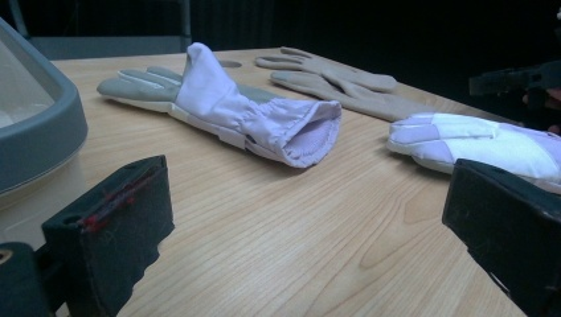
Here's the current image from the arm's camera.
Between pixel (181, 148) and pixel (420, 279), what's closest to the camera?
Pixel (420, 279)

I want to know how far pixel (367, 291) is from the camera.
Around 14.8 centimetres

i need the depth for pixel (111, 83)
Around 29.3 centimetres

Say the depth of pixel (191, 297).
Around 13.2 centimetres

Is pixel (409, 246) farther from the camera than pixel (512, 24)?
No

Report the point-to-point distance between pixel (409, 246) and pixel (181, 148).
Around 18.9 centimetres

